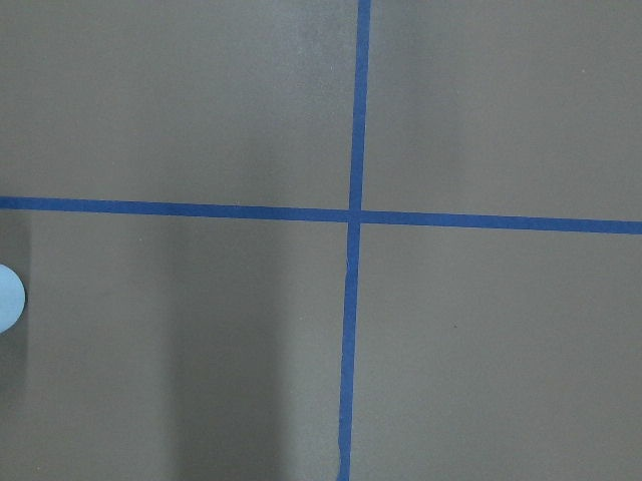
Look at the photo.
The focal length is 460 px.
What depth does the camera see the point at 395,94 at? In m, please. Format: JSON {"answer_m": 0.372}
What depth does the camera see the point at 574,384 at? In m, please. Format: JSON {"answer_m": 0.367}
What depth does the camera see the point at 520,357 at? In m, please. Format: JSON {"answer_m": 0.367}
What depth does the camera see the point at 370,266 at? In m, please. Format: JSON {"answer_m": 0.370}
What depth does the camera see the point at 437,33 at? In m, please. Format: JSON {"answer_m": 0.372}
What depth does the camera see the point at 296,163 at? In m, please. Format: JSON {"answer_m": 0.372}
